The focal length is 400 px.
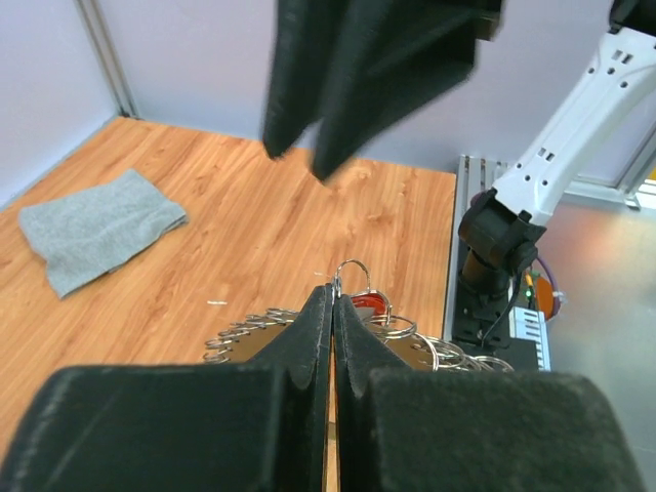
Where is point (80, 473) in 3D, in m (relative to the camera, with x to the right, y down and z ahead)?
(-0.019, 0.017, 0.029)

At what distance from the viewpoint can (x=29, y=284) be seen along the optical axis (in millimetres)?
543

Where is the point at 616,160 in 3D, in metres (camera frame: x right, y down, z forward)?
(0.496, -0.157, 0.695)

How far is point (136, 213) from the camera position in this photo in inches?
24.16

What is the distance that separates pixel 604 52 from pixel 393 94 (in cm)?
35.8

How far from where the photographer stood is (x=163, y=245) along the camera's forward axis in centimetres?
59.9

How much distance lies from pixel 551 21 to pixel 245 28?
0.498m

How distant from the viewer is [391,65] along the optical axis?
13.4cm

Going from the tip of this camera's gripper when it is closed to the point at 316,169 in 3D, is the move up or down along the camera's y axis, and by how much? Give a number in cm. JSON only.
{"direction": "up", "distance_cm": 4.6}

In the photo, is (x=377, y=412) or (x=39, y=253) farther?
(x=39, y=253)

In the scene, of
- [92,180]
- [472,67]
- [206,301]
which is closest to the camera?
[472,67]

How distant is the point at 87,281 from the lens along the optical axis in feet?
1.767

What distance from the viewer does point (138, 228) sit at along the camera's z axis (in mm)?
598

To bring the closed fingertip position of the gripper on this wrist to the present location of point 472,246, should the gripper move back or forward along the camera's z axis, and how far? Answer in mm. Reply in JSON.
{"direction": "forward", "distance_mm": 329}

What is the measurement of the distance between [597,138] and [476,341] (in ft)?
0.863

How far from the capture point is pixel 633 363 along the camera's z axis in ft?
1.613

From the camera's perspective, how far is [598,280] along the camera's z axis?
58.0cm

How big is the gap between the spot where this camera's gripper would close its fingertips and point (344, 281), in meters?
0.416

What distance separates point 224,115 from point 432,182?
0.457 metres

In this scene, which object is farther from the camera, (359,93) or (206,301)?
(206,301)

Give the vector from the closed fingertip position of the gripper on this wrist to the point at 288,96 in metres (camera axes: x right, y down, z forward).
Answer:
(-0.015, -0.072, -0.009)

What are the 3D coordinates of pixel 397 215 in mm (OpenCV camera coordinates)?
(103, -56, 660)

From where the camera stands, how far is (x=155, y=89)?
0.841 metres

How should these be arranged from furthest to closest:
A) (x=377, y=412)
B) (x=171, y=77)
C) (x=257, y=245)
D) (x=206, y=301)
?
1. (x=171, y=77)
2. (x=257, y=245)
3. (x=206, y=301)
4. (x=377, y=412)

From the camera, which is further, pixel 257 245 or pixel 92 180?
pixel 92 180

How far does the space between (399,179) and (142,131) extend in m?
0.525

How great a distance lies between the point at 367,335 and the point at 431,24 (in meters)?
0.108
